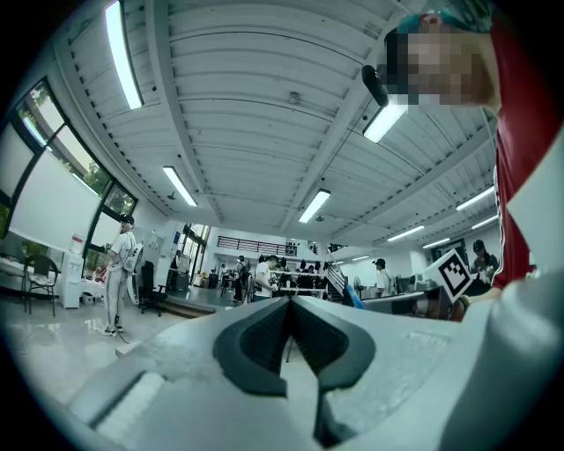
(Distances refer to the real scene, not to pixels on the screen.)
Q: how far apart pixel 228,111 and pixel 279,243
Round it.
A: 470 cm
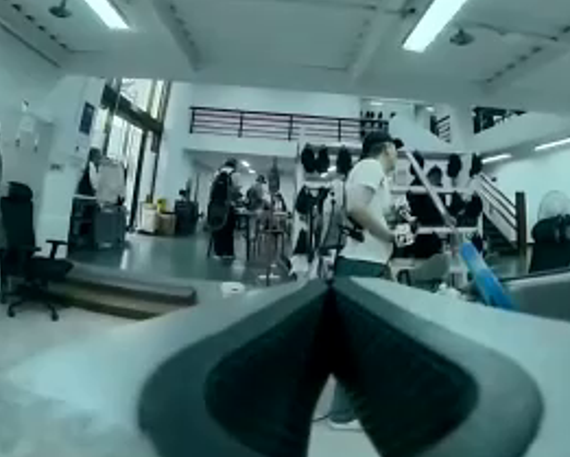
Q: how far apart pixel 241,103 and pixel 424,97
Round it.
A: 278 cm
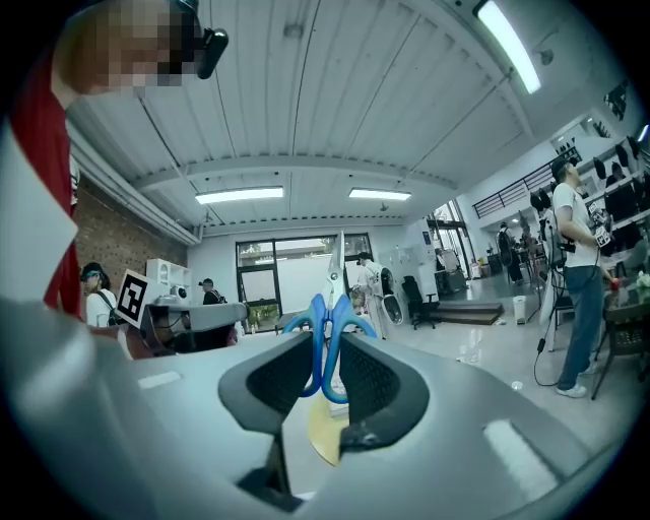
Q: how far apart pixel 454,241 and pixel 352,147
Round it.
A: 529 cm
